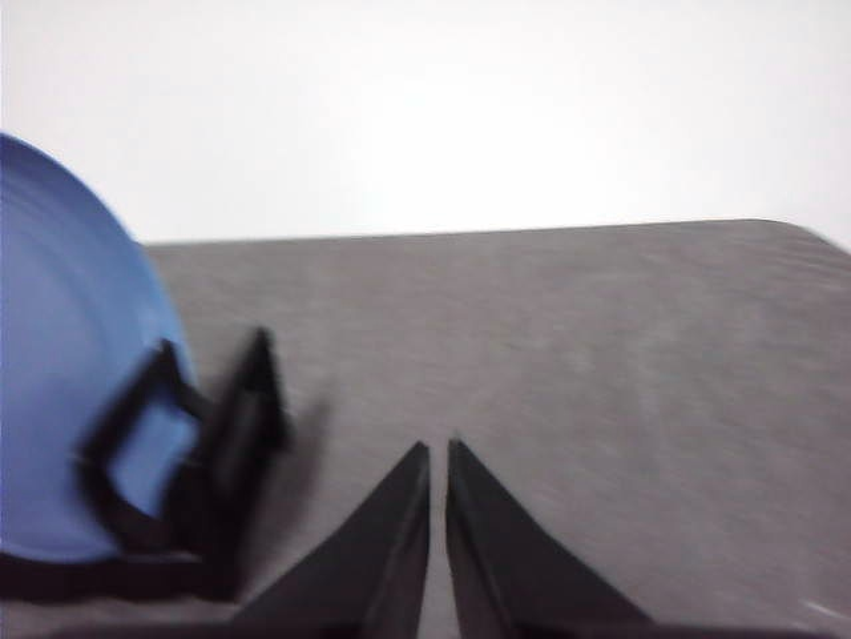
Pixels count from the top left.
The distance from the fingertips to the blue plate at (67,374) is 26 cm.
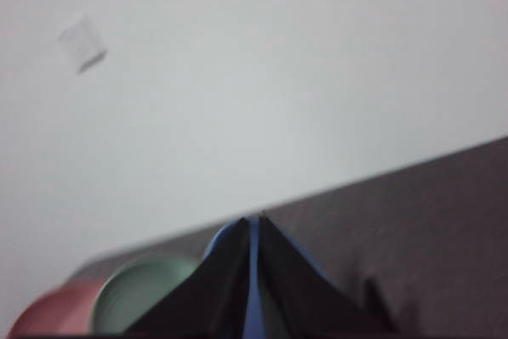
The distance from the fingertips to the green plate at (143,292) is 40 cm.
